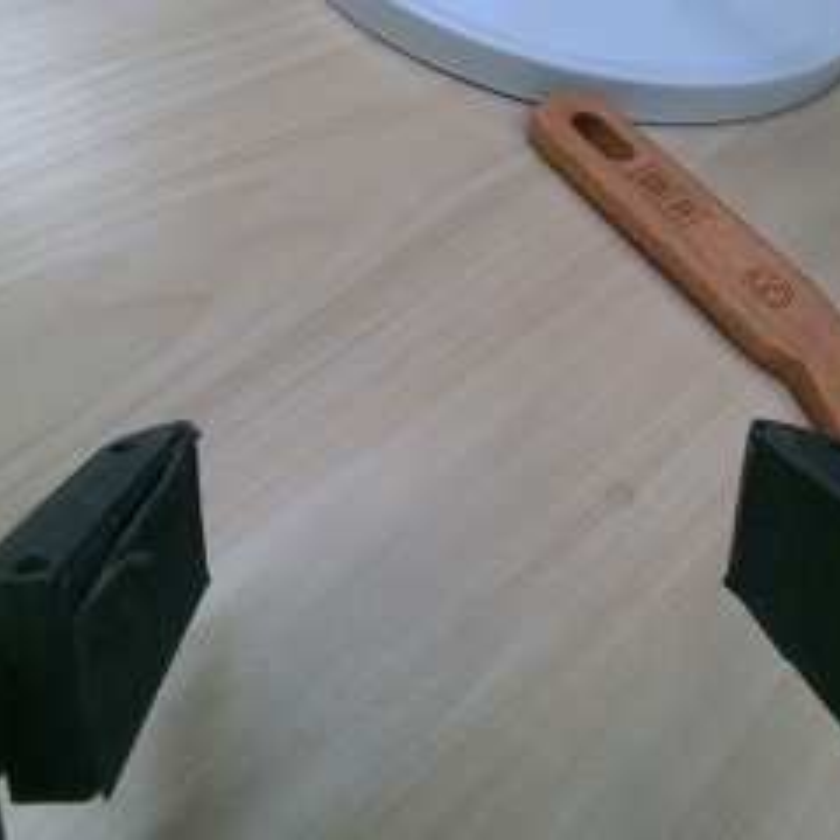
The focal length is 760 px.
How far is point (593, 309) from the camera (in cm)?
17.4
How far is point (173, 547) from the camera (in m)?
0.088
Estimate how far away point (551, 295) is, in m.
0.175
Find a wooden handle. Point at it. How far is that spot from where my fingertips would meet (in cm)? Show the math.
Where the fingertips would meet: at (460, 470), depth ≈ 11.4 cm
Wooden handle: at (722, 264), depth ≈ 17.6 cm
Ahead = object depth − fingertip depth = 17.6 − 11.4 = 6.2 cm
Right of the fingertips ≈ 6.6 cm
Down from the fingertips ≈ -4.4 cm
Total distance = √(ahead² + right² + down²) = √(6.2² + 6.6² + (-4.4)²) = 10.1 cm
